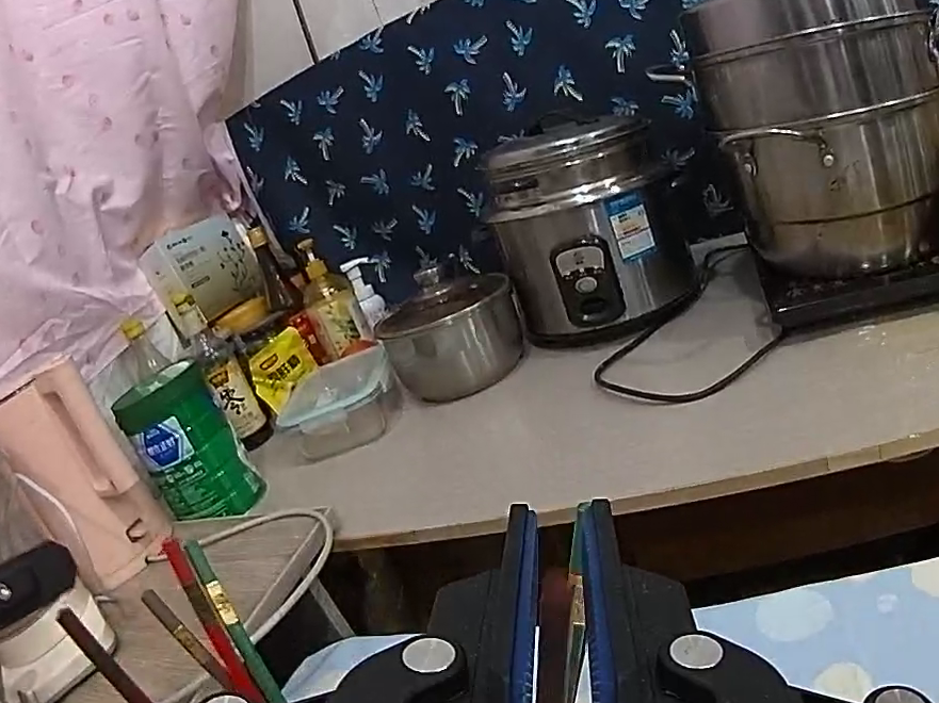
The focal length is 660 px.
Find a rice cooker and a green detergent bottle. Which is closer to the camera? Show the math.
Rice cooker: pixel (581, 212), depth: about 75.0 cm
Green detergent bottle: pixel (190, 453), depth: about 65.7 cm
Compare the depths: 65.7 < 75.0
Closer to the camera: green detergent bottle
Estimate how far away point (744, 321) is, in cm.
75.0
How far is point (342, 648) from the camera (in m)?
0.506
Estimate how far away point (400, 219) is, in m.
1.129
